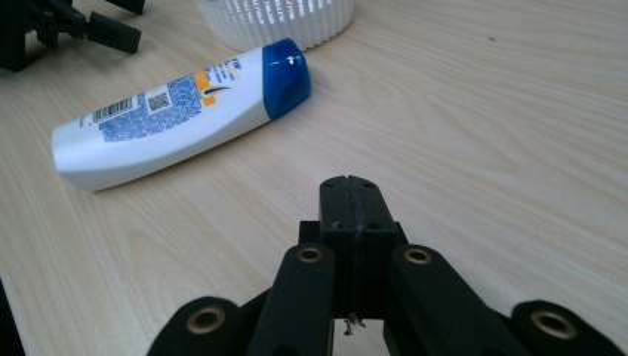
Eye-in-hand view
Can you tell how far the point at (379, 123) is from the camera?
A: 11.5 centimetres
B: 21.0 centimetres
C: 38.2 centimetres
D: 6.3 centimetres
B: 21.0 centimetres
Can you tell how far the point at (214, 106) is from the camera?
A: 3.0 centimetres
B: 5.7 centimetres
C: 10.7 centimetres
D: 20.1 centimetres
D: 20.1 centimetres
Can you tell how far the point at (190, 46) is from the camera?
A: 100.9 centimetres
B: 30.5 centimetres
C: 55.5 centimetres
B: 30.5 centimetres
Can you tell how far the point at (119, 270) is from the camera?
A: 17.9 centimetres
B: 38.0 centimetres
C: 26.1 centimetres
A: 17.9 centimetres
